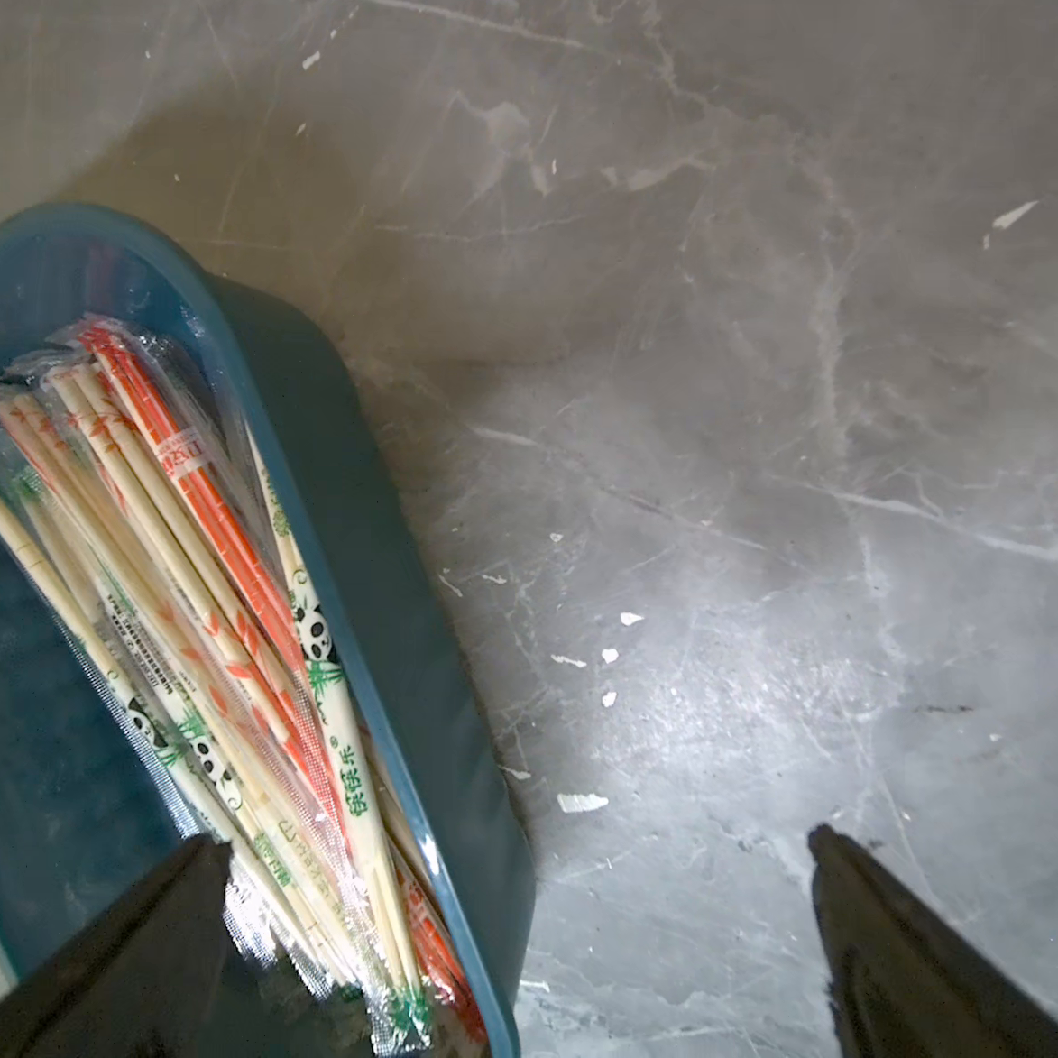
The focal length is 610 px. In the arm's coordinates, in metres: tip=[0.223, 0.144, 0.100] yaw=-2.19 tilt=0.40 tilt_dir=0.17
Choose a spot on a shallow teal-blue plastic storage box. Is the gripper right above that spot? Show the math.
Shallow teal-blue plastic storage box: pixel (44, 807)
Going straight down, the gripper lands at: (589, 637)
Error right in the image ~ -0.167 m
Error up in the image ~ -0.055 m
Image right, in the arm's axes = (cos(yaw), sin(yaw)) = (cos(-2.19), sin(-2.19)) = (-0.580, -0.814)
Image up, in the arm's axes = (-sin(yaw), cos(yaw)) = (0.814, -0.580)
Move = error right * image right + error up * image up = -0.167 * (-0.580, -0.814) + (-0.055) * (0.814, -0.580) = (0.052, 0.168) m
Target = tip + move = (0.223, 0.144) + (0.052, 0.168) = (0.275, 0.312) m
Distance to move = sqrt(0.052**2 + 0.168**2) = 0.176 m
Lined up (within 0.02 m)? 0.176 >= 0.02, so no
